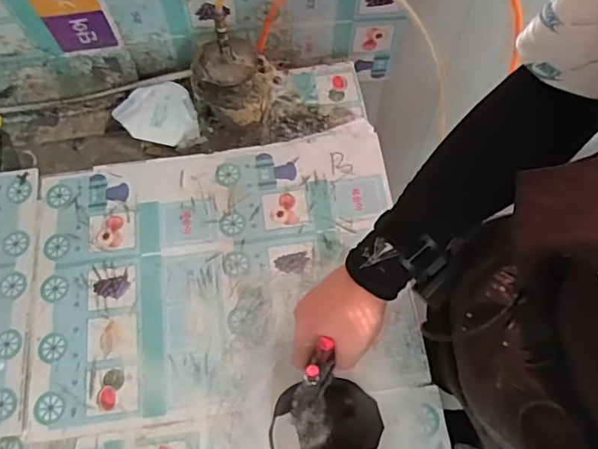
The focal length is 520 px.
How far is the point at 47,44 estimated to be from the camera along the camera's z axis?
79.2 cm

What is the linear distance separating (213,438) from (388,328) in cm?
27.2

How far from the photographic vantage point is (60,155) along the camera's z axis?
838mm

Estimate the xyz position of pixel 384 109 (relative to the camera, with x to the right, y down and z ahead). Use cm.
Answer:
(17.0, -22.8, 101.9)

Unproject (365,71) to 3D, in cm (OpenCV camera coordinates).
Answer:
(12.4, -28.4, 95.8)

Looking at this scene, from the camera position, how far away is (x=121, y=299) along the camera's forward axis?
0.740m

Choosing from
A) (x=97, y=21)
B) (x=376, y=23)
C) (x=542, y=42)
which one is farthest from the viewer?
(x=376, y=23)

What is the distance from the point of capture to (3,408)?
69.4 centimetres

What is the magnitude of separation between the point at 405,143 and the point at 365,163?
0.948 feet

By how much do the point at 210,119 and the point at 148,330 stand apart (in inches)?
13.42

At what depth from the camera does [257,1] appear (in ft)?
2.543

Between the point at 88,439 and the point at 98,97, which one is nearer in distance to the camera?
the point at 88,439

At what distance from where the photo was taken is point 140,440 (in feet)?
2.193

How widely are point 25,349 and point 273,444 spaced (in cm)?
36.7

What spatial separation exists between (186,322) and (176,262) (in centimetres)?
9.1

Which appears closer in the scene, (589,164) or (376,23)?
(589,164)

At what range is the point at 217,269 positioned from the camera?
2.473 feet

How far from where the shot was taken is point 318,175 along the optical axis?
811 millimetres

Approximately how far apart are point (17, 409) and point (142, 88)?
50.3cm

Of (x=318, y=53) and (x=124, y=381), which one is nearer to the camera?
(x=124, y=381)

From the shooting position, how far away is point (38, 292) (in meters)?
0.751

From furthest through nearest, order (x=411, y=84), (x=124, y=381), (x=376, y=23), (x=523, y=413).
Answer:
(x=411, y=84) > (x=376, y=23) > (x=124, y=381) > (x=523, y=413)

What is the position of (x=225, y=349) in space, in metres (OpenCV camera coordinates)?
(-0.100, 0.171, 0.708)
